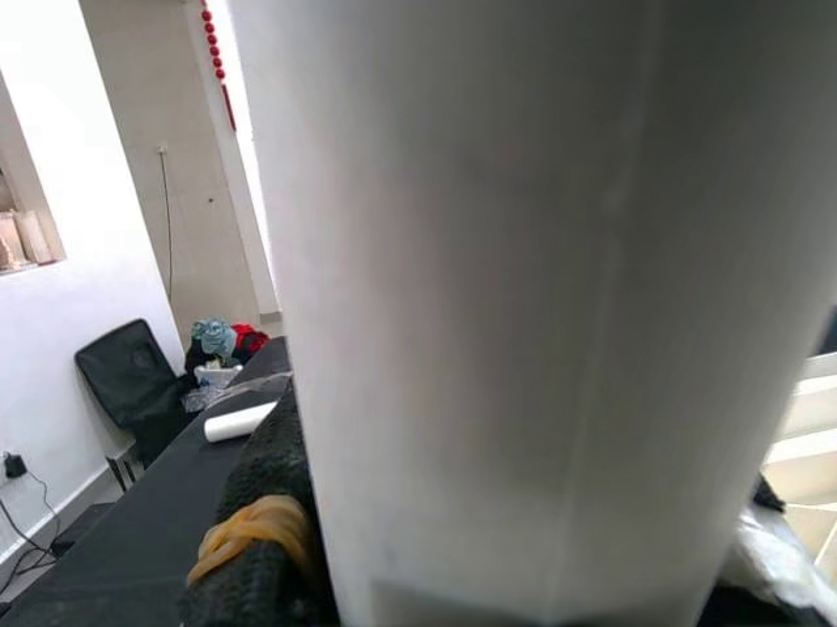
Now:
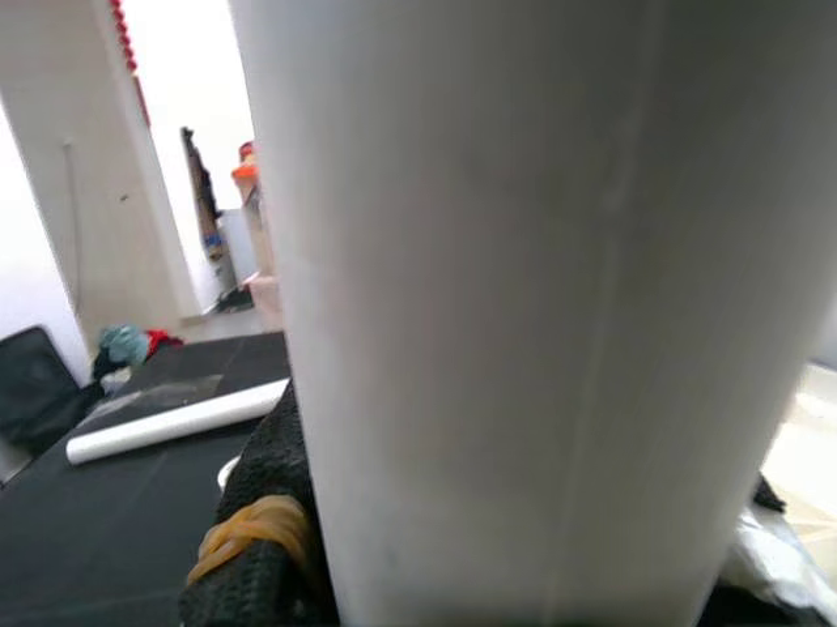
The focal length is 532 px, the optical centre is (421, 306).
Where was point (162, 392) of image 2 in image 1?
[280, 380]
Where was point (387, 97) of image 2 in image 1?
out of view
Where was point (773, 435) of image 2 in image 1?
on the gripper
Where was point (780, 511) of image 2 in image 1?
on the gripper
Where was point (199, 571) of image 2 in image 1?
on the gripper
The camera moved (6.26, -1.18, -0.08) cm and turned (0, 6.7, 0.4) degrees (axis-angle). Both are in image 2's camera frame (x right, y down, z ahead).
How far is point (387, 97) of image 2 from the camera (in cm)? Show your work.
In image 1: out of view, so can't triangulate
Depth ≈ 4.0 cm
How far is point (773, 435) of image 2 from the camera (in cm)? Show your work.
In image 1: it moves with the camera, so can't triangulate
Depth ≈ 5.7 cm
